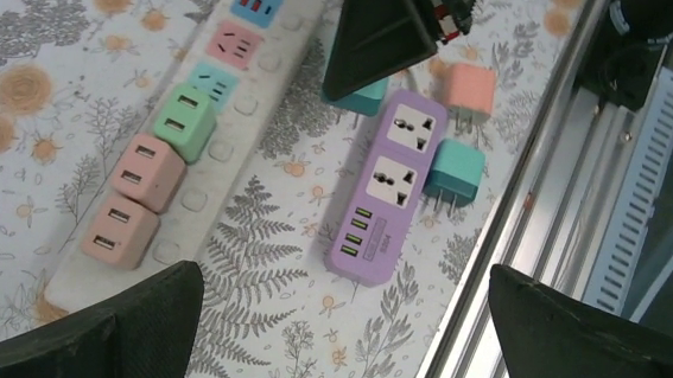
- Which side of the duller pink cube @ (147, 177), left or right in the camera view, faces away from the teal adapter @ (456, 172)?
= left
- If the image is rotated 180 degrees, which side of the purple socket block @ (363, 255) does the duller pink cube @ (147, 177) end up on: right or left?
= right
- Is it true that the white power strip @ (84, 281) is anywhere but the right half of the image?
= yes
